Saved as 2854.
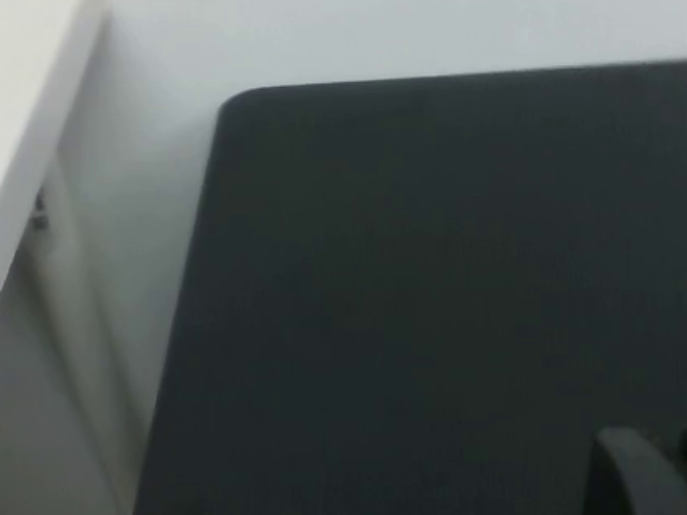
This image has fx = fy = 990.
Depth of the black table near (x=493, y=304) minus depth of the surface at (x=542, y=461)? ~2.9 in
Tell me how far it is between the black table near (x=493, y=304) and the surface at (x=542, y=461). ~3.8 in
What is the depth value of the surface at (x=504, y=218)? ~21.4 in
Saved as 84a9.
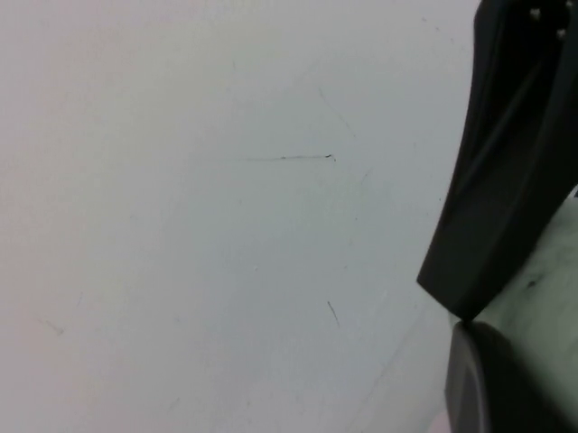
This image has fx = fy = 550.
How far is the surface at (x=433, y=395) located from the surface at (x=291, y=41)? ~15.9 in
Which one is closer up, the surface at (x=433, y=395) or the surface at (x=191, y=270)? The surface at (x=191, y=270)
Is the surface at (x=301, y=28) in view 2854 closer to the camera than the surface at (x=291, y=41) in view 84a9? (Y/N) N
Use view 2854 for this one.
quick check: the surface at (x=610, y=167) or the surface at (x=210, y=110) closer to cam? The surface at (x=610, y=167)
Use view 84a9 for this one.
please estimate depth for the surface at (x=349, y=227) ~22.1 in
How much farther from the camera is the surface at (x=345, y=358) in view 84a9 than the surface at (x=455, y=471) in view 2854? 5.3 in
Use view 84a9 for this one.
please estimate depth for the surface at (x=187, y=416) ~18.3 in
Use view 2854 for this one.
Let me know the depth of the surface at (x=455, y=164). ~23.1 in
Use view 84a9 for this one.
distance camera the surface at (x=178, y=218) ~18.7 in
